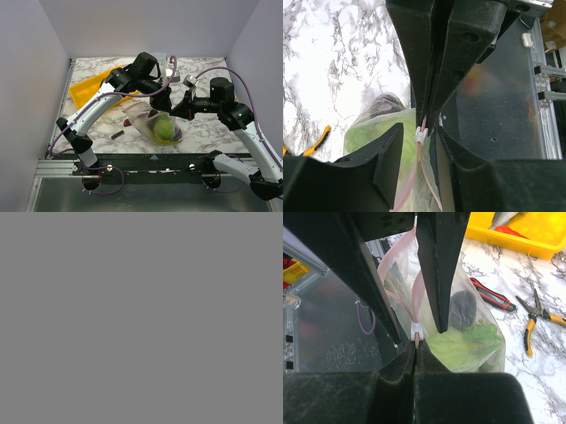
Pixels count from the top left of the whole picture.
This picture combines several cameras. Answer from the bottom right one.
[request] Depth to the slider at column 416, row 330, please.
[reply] around 0.132 metres
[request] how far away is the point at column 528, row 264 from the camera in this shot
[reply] around 0.449 metres
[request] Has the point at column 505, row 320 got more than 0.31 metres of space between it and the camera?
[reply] yes
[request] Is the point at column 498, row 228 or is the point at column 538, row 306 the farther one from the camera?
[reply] the point at column 498, row 228
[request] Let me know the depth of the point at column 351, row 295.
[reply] around 0.663 metres
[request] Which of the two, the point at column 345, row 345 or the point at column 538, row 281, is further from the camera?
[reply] the point at column 345, row 345
